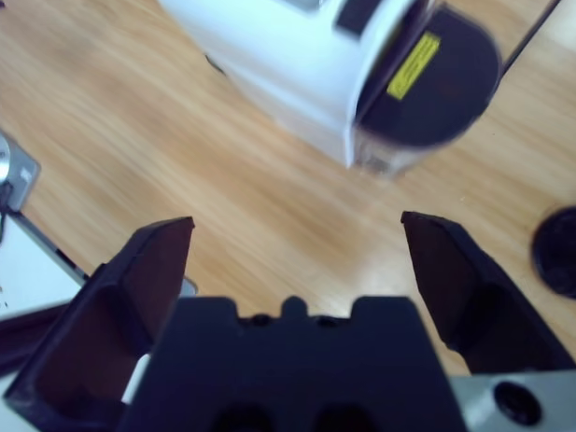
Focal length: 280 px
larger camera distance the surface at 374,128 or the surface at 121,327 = surface at 374,128
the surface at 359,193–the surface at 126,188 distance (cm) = 36.3
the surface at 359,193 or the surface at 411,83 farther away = surface at 359,193
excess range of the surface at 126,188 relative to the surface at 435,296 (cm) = 35.8
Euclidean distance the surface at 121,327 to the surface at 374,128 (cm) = 19.4
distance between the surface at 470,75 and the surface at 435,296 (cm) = 17.6
